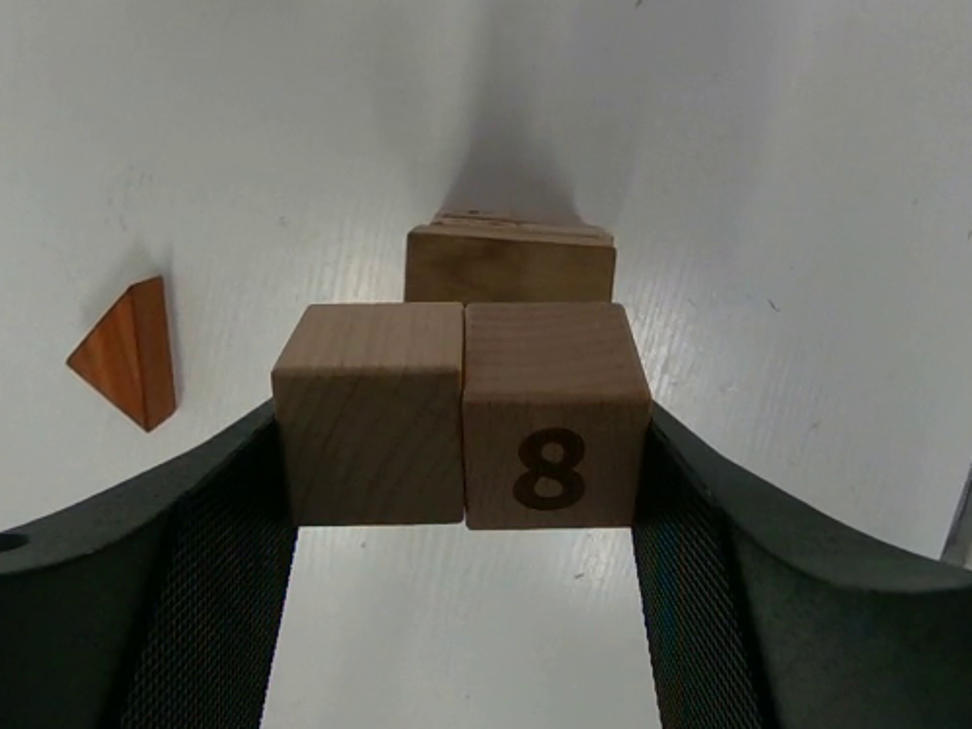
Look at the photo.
How far is the reddish-brown triangular block at (127, 351) from the end of the gripper fingers (centimetres)? Roughly is fine. Leave out the unit.
Answer:
20
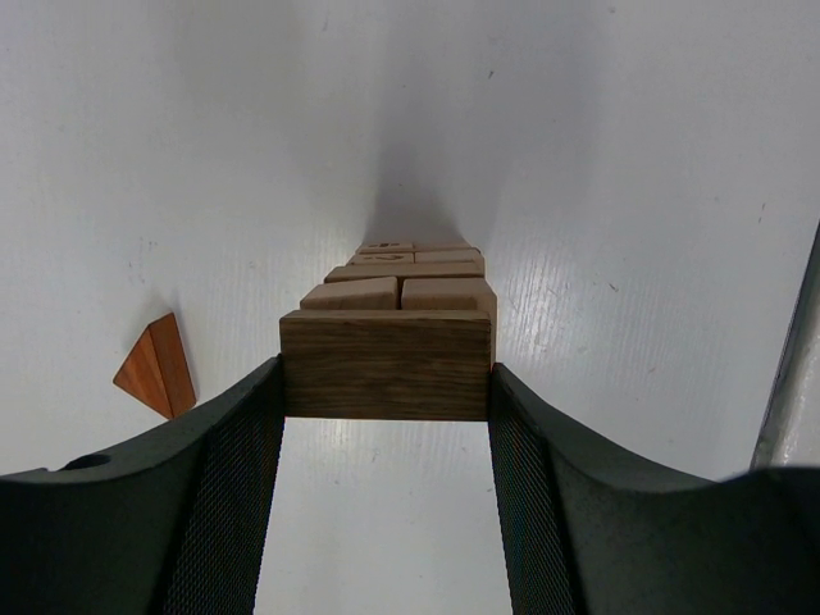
How far is the dark brown block at (385, 365) from the end of the gripper fingers (centimetres)? Roughly is fine. Leave out the unit.
Answer:
1
